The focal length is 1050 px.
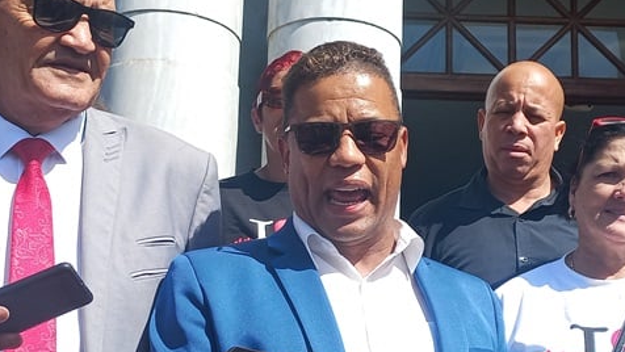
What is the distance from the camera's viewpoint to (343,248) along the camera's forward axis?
2381mm

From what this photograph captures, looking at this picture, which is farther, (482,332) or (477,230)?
(477,230)

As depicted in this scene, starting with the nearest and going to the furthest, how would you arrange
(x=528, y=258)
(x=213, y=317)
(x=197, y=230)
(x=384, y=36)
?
1. (x=213, y=317)
2. (x=197, y=230)
3. (x=528, y=258)
4. (x=384, y=36)

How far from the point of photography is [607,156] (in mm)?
2943

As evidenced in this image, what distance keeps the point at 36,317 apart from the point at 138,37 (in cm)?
252

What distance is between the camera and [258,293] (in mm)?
2197

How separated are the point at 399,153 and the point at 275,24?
6.42 feet

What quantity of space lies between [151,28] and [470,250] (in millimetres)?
1514

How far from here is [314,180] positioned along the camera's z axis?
236 cm

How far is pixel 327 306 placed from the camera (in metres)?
2.20

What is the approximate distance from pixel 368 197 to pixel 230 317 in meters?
0.44

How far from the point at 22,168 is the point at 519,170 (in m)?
1.76

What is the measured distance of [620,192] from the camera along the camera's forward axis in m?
2.87

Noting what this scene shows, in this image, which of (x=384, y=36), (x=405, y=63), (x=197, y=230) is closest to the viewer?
(x=197, y=230)

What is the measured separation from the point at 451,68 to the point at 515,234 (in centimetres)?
426

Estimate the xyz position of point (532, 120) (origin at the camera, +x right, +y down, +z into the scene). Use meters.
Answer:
(0.75, -0.19, 3.59)

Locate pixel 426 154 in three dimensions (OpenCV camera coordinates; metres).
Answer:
(1.19, -0.23, 10.99)

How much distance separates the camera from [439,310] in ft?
7.47

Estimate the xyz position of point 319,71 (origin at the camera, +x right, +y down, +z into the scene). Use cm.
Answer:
(2, -24, 242)

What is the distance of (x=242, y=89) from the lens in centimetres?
488

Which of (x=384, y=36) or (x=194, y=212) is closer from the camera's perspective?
(x=194, y=212)

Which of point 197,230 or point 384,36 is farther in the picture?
point 384,36

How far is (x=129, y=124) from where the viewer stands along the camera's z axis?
2594 mm
